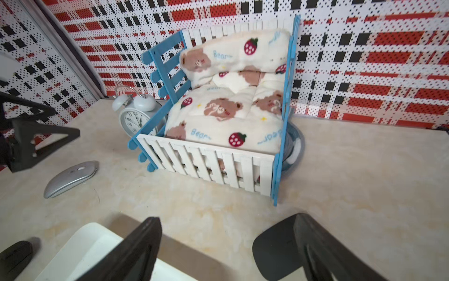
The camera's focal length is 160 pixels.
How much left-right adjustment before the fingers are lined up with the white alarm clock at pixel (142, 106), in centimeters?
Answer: left 19.4 cm
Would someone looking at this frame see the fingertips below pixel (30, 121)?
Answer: yes
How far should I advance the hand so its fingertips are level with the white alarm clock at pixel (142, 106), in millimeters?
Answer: 291 mm
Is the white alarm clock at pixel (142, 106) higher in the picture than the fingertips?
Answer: yes
